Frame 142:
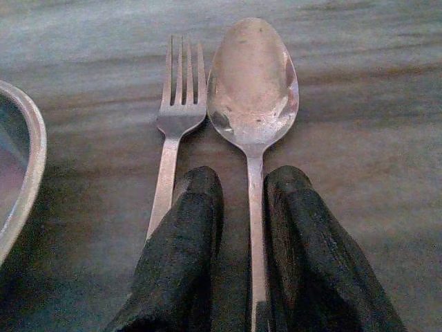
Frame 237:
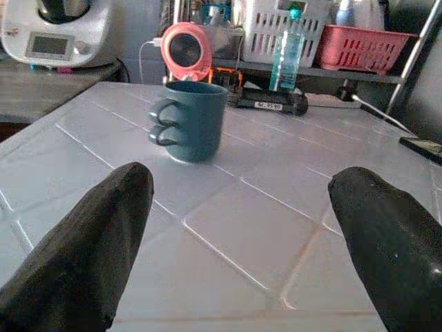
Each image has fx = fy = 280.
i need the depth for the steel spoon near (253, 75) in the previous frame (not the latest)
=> 5 inches
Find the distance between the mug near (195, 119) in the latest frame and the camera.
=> 13 inches
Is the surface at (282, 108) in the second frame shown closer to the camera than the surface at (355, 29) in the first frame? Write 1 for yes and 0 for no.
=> 0
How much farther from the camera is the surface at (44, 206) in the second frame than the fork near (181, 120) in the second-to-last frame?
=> 6 inches
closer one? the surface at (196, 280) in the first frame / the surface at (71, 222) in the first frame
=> the surface at (196, 280) in the first frame
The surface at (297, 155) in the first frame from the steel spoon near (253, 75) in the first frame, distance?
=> 2 inches
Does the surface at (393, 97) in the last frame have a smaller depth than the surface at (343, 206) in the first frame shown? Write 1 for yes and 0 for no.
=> 0
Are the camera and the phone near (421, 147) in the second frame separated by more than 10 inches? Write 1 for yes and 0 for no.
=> 1
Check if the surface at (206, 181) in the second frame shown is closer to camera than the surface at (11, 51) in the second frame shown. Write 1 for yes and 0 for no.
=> 1
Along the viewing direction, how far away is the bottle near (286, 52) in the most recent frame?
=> 28 inches
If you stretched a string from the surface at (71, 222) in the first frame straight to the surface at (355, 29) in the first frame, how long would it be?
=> 7 inches
